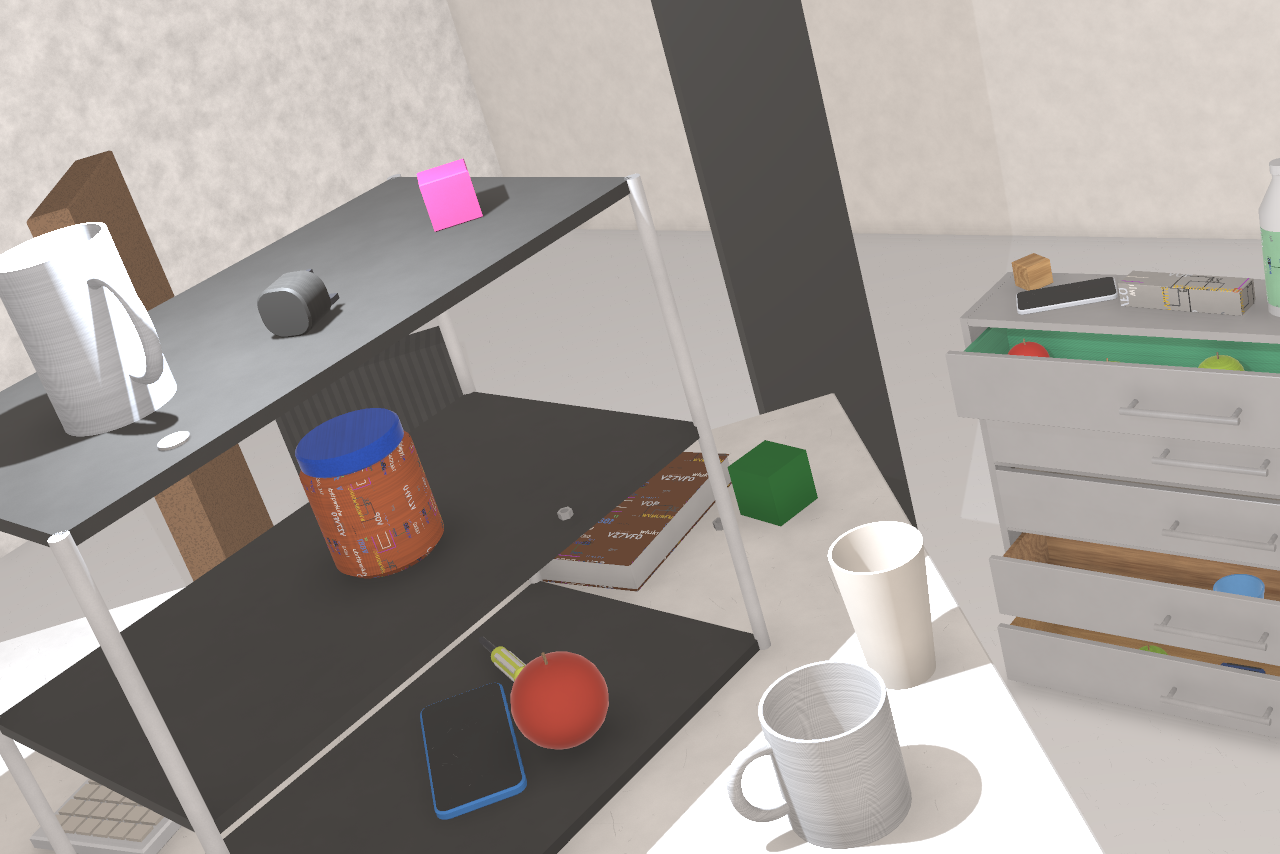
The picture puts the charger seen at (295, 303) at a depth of 99 centimetres.
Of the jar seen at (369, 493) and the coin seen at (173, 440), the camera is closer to the coin.
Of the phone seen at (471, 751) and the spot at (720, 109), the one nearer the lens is the phone seen at (471, 751).
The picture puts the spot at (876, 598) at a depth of 115 centimetres.
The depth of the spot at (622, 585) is 143 centimetres.
